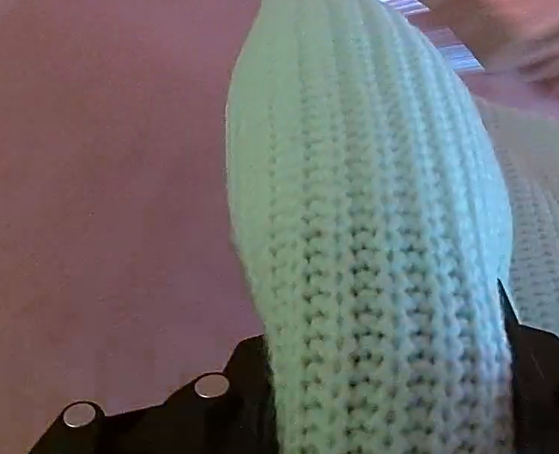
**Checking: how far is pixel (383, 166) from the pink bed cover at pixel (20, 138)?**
18.6 centimetres.

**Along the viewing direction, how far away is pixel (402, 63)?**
10.1 centimetres.

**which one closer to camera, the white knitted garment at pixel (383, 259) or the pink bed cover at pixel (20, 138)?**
The white knitted garment.

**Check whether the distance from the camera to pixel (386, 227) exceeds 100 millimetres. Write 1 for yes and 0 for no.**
0

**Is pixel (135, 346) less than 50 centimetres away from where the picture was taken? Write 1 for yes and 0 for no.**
1

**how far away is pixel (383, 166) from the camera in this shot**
8.9 centimetres.

